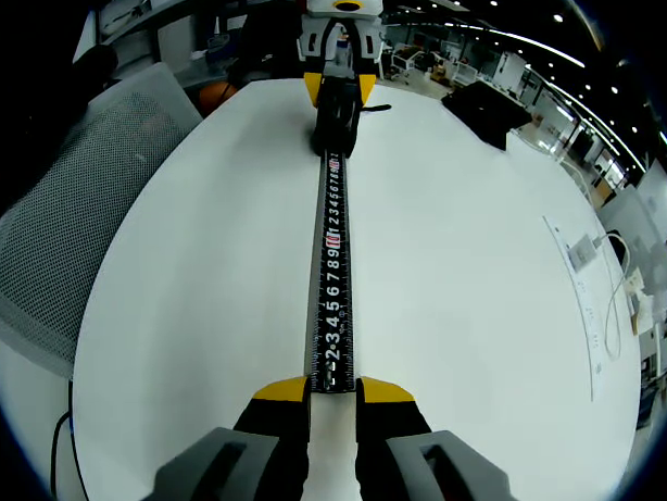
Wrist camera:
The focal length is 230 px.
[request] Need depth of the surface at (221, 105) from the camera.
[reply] 356 millimetres, roughly.
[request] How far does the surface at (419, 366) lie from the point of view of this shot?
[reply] That's 135 millimetres.
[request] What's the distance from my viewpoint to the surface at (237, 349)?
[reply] The surface at (237, 349) sits about 130 millimetres away.
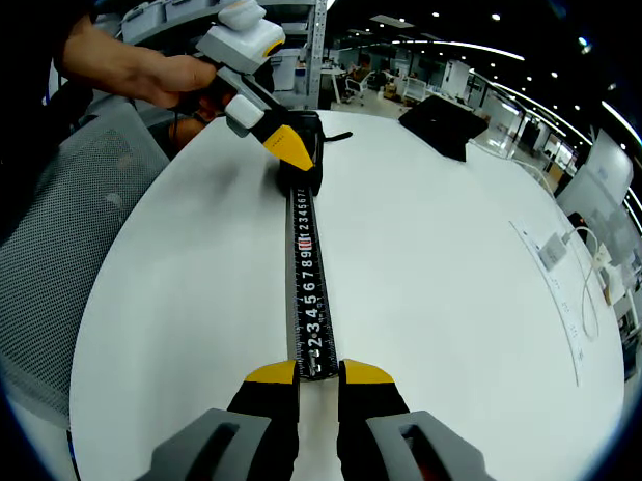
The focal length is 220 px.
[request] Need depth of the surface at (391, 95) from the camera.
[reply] 4118 millimetres, roughly.
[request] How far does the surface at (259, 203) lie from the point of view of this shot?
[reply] That's 233 millimetres.
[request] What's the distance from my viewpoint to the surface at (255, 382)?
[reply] The surface at (255, 382) sits about 75 millimetres away.
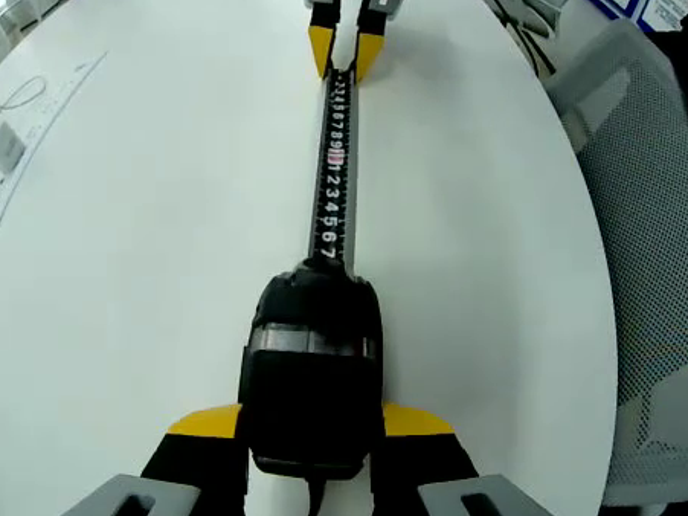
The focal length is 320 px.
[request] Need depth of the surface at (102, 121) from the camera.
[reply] 245 millimetres, roughly.
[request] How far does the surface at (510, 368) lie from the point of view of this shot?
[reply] That's 181 millimetres.
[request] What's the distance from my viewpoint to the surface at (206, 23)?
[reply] The surface at (206, 23) sits about 324 millimetres away.
